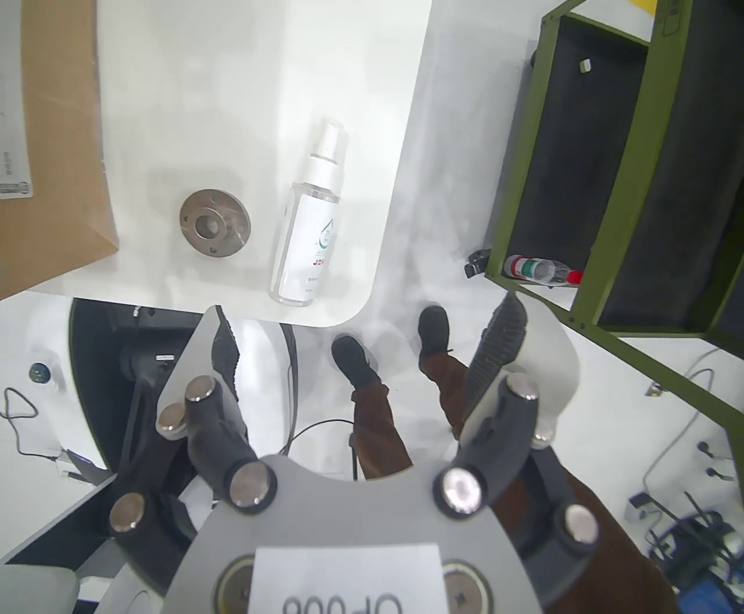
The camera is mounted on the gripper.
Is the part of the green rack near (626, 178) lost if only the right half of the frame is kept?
no
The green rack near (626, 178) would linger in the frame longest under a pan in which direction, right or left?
right
